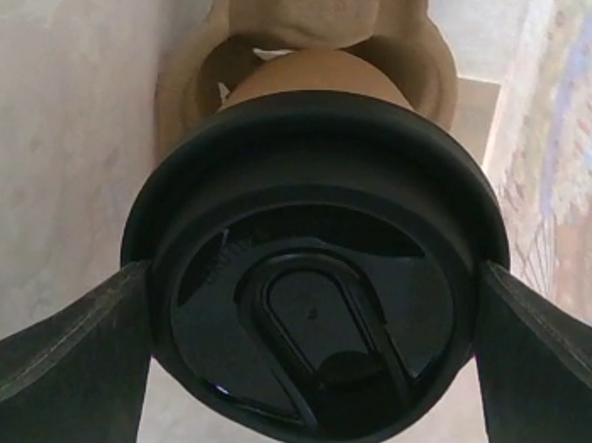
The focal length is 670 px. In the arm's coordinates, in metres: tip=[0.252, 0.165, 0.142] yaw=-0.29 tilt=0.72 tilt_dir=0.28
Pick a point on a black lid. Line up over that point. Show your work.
Black lid: at (314, 233)
Where the gripper would land: (315, 276)
Gap right in the picture ≈ -0.006 m
Gap up in the picture ≈ 0.018 m
Picture right, in the arm's axes = (cos(yaw), sin(yaw)) = (cos(-0.29), sin(-0.29)) = (0.958, -0.286)
Picture up, in the arm's axes = (-sin(yaw), cos(yaw)) = (0.286, 0.958)
Move = gap right × picture right + gap up × picture up = -0.006 × (0.958, -0.286) + 0.018 × (0.286, 0.958) = (-0.001, 0.019) m
New position = tip + move = (0.252, 0.165) + (-0.001, 0.019) = (0.251, 0.184) m
Distance to move = √((-0.001)² + 0.019²) = 0.019 m
Already lined up (within 0.02 m)? 0.019 < 0.02, so yes
